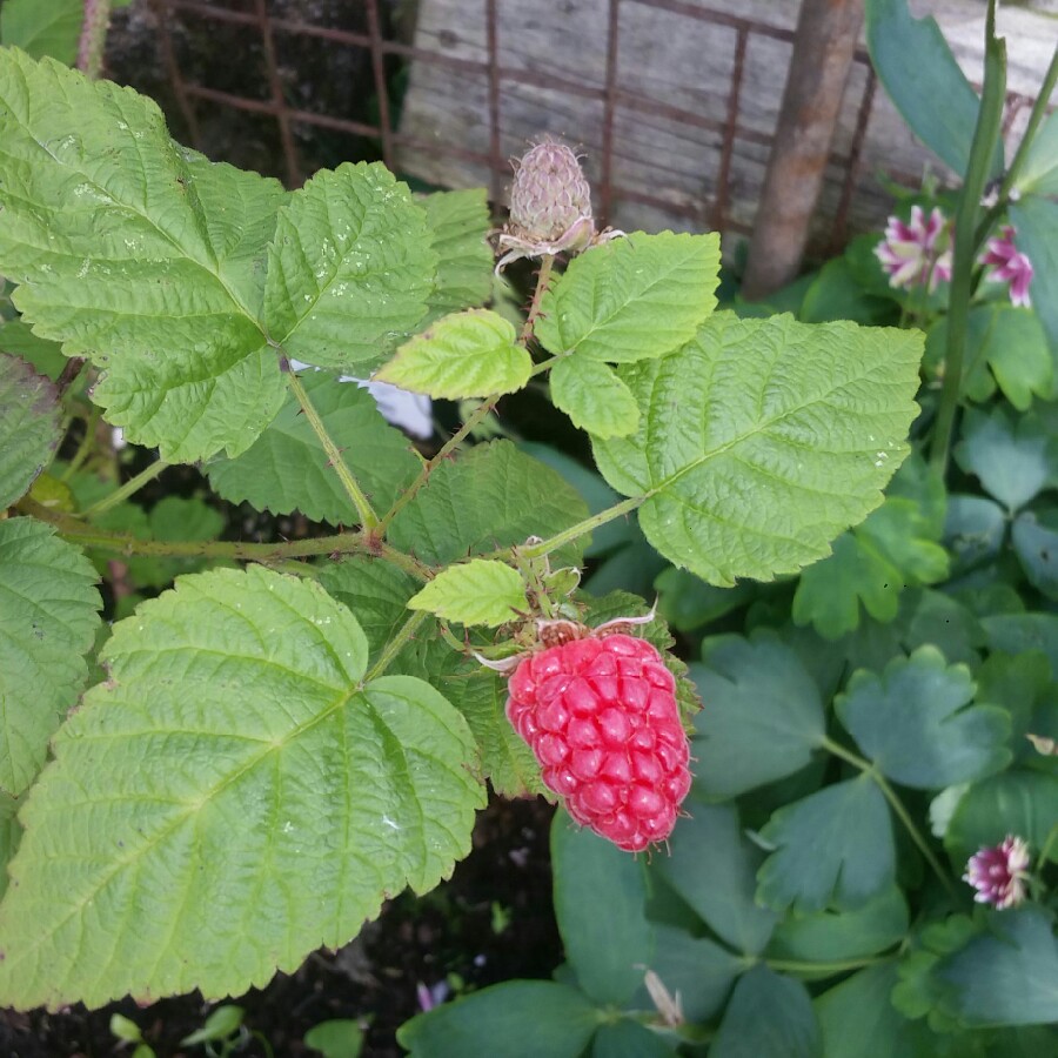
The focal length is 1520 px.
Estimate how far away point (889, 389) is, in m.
0.232
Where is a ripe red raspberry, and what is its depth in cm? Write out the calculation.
Position in the image: (605, 734)
Endpoints: (561, 644), (660, 839)
Size in pixels = sqrt((660 - 561)^2 + (839 - 644)^2) = 219 px
Physical size: about 3.1 cm
Depth = focal length * physical size / size in pixels = 1520 * 3.1 / 219 = 21.5 cm
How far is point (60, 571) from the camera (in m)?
0.245
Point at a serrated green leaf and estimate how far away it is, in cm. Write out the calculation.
Position in the image: (764, 440)
Endpoints: (640, 508), (919, 355)
Size in pixels = sqrt((919 - 640)^2 + (508 - 355)^2) = 318 px
Physical size: about 5.0 cm
Depth = focal length * physical size / size in pixels = 1520 * 5.0 / 318 = 23.9 cm
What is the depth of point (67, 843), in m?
0.219
